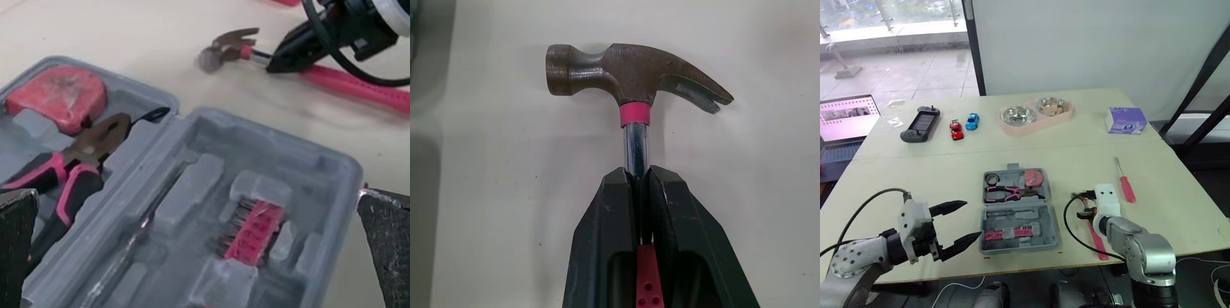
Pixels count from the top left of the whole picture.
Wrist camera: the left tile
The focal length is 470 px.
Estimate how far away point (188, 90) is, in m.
0.370
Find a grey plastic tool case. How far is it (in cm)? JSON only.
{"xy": [308, 184], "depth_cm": 29.2}
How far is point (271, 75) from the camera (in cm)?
39.2
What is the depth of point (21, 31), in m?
0.425
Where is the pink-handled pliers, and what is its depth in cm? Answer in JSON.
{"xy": [65, 169], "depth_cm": 29.0}
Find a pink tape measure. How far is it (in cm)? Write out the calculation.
Pixel: (56, 95)
Edges: (25, 83), (102, 111)
Apparent span = √((102 − 25)² + (111 − 83)²) = 82 px
True span ≈ 6.0 cm
Distance = focal length × true span / apparent span = 470 × 6.0 / 82 = 34.4 cm
